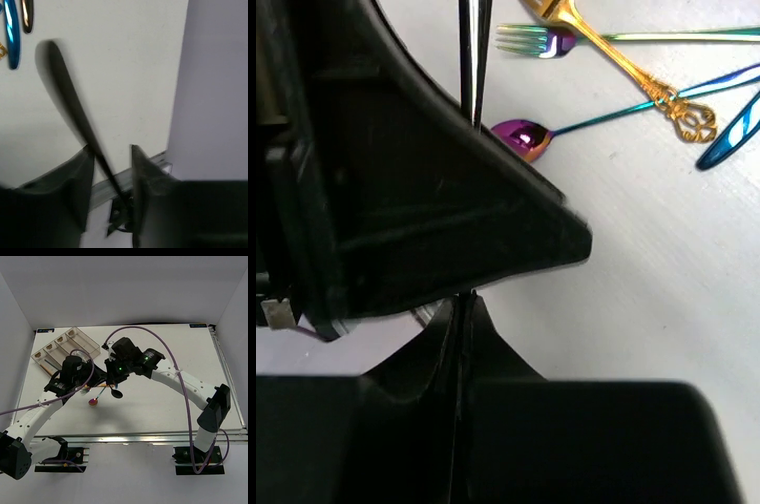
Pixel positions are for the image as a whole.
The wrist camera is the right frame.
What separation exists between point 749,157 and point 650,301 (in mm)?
127

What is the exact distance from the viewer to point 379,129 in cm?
10.1

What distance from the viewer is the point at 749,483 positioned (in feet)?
1.11

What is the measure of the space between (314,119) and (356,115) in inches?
0.40

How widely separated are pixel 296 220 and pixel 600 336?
303 millimetres

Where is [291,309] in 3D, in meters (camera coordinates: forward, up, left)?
(0.102, -0.015, 0.056)

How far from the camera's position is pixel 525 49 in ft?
1.11

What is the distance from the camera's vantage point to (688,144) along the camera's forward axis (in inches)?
12.30

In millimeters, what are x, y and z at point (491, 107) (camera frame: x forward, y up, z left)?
(358, 125, 14)

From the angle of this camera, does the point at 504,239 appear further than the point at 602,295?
No

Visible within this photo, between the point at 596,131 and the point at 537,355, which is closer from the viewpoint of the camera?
the point at 596,131

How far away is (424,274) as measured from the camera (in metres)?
0.12

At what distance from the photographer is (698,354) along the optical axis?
1.098 feet

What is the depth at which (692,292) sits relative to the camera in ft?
1.08

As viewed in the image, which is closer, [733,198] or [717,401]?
[733,198]

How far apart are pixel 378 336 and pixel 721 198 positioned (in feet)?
1.16

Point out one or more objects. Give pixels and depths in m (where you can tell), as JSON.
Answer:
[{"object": "black spoon", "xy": [471, 74]}, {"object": "iridescent spoon", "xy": [520, 137], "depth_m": 0.334}]

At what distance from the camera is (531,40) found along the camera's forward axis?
336 millimetres
